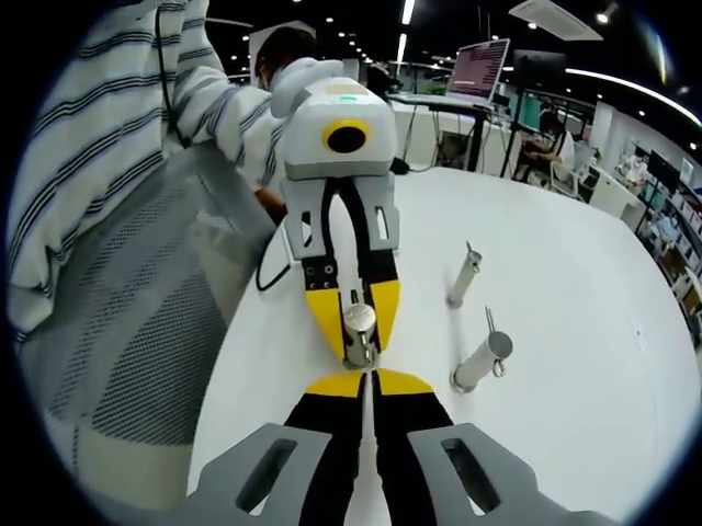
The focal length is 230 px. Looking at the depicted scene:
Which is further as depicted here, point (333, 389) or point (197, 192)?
point (197, 192)

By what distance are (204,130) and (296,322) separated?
0.248 meters

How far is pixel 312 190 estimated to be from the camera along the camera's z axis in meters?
0.155

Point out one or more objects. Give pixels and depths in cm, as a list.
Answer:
- pin (359, 323): 13.1 cm

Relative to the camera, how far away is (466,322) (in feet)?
0.668

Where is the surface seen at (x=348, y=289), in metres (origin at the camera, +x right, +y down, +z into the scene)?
(-0.014, 0.022, 0.233)

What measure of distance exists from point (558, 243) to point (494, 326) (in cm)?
26.5

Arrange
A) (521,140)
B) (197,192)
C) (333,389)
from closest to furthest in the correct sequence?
(333,389) < (197,192) < (521,140)

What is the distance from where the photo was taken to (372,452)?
125 millimetres

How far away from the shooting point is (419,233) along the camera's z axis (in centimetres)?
30.3

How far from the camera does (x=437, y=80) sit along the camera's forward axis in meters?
3.608

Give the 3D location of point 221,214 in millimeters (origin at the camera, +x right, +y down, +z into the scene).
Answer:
(-170, -65, 240)

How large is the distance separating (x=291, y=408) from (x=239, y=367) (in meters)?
0.059

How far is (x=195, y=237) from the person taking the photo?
0.208 meters

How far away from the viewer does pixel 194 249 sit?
205mm

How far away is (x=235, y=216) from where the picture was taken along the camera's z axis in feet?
0.846

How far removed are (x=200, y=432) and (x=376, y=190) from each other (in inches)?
9.53

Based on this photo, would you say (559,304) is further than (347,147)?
Yes
